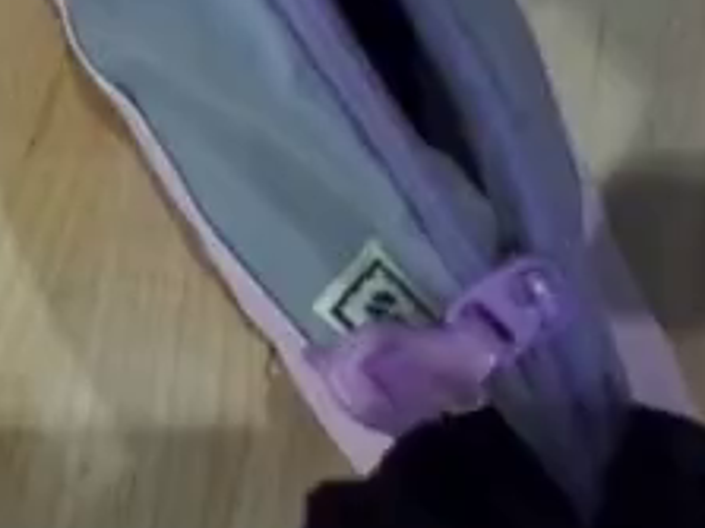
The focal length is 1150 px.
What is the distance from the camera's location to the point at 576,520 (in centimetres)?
16.4

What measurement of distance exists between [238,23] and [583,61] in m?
0.136

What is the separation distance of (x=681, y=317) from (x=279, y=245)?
0.409ft

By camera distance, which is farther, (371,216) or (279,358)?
(279,358)

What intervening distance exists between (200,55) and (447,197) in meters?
0.046

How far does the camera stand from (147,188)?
26.6cm

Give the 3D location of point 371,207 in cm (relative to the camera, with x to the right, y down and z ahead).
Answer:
(0.3, -0.8, 17.2)

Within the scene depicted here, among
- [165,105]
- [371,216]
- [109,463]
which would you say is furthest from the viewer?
[109,463]

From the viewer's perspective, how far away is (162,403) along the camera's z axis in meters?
0.252

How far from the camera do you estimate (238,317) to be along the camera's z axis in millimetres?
260

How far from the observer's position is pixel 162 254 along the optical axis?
0.262 metres

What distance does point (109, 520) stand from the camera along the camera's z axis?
0.798 feet

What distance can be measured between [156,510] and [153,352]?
35mm

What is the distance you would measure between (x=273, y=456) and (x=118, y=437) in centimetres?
3.4

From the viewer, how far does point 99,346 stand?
0.834ft

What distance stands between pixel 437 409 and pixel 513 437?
0.47 inches

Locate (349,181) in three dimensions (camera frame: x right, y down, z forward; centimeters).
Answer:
(-0.1, -1.2, 17.3)

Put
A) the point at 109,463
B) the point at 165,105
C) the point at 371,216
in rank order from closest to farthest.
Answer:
the point at 371,216, the point at 165,105, the point at 109,463

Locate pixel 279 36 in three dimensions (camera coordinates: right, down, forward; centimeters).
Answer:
(-1.1, -3.4, 17.3)

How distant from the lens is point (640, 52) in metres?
0.292

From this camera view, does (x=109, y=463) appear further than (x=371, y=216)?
Yes

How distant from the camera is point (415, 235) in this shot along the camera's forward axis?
0.558 ft
